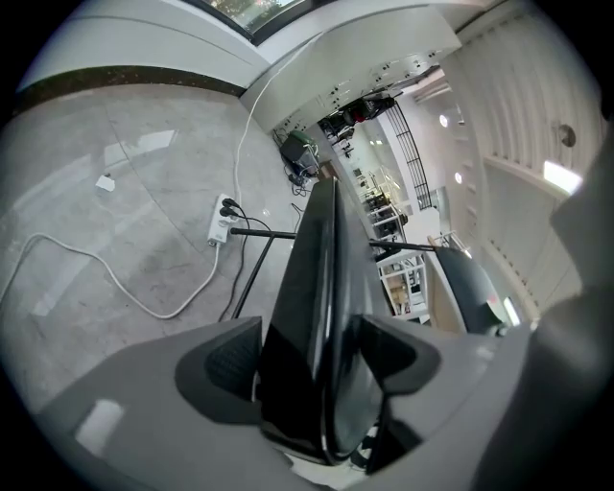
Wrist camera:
**Question:** i need the depth for the spot at pixel 263,175
Reply in plain English.
**Answer:** The camera is separated from the spot at pixel 263,175 by 0.801 m.

**Question:** Can you tell if the spot at pixel 261,248 is more than 0.32 m away from the camera? (Y/N)
**Answer:** Y

**Question:** Which one is more in the foreground, the spot at pixel 180,263 or the spot at pixel 295,121? Reply in plain English.
**Answer:** Between the spot at pixel 295,121 and the spot at pixel 180,263, the nearer to the camera turns out to be the spot at pixel 180,263.

**Question:** Measure how far the spot at pixel 331,152 and the spot at pixel 401,287 are from each other. Reply in plain English.
**Answer:** The spot at pixel 331,152 and the spot at pixel 401,287 sit about 3.072 m from each other.

